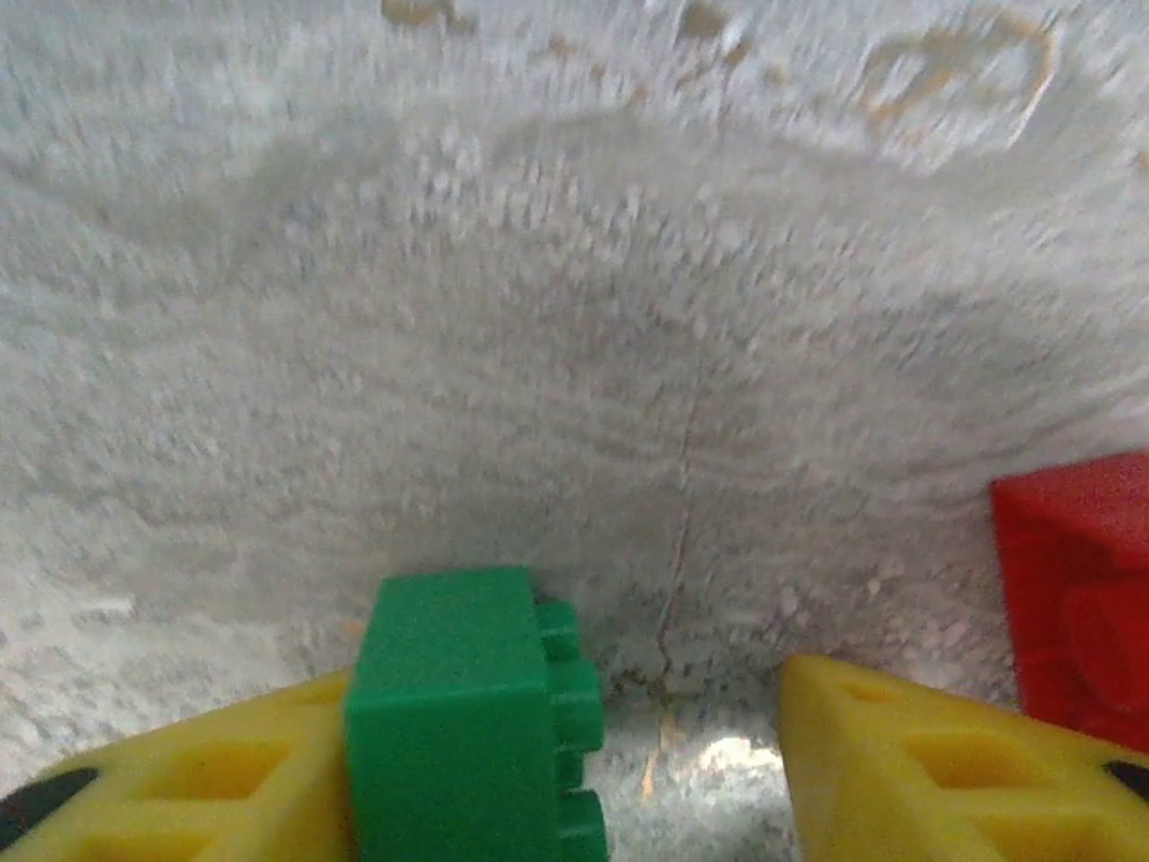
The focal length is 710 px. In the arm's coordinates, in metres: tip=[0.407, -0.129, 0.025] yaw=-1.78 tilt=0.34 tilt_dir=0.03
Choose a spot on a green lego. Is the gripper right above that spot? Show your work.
Green lego: pixel (467, 719)
Where the gripper would land: (593, 697)
Error right in the image ≈ -0.011 m
Error up in the image ≈ 0.011 m (measured parallel to the ground, though from here the point appears below the landing spot)
Image right, in the arm's axes = (cos(yaw), sin(yaw)) = (cos(-1.78), sin(-1.78)) = (-0.208, -0.978)
Image up, in the arm's axes = (-sin(yaw), cos(yaw)) = (0.978, -0.208)
Move = error right · image right + error up · image up = -0.011 · (-0.208, -0.978) + 0.011 · (0.978, -0.208) = (0.013, 0.008) m
Target = tip + move = (0.407, -0.129) + (0.013, 0.008) = (0.420, -0.121) m
Length of the move = √(0.013² + 0.008²) = 0.015 m
Lined up (within 0.02 m)? 0.015 < 0.02, so yes
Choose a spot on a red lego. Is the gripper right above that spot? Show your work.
Red lego: pixel (1078, 593)
Where the gripper would land: (593, 697)
Error right in the image ≈ 0.053 m
Error up in the image ≈ 0.019 m
Image right, in the arm's axes = (cos(yaw), sin(yaw)) = (cos(-1.78), sin(-1.78)) = (-0.208, -0.978)
Image up, in the arm's axes = (-sin(yaw), cos(yaw)) = (0.978, -0.208)
Move = error right · image right + error up · image up = 0.053 · (-0.208, -0.978) + 0.019 · (0.978, -0.208) = (0.008, -0.056) m
Target = tip + move = (0.407, -0.129) + (0.008, -0.056) = (0.415, -0.185) m
Length of the move = √(0.008² + (-0.056)²) = 0.057 m
Lined up (within 0.02 m)? 0.057 ≥ 0.02, so no
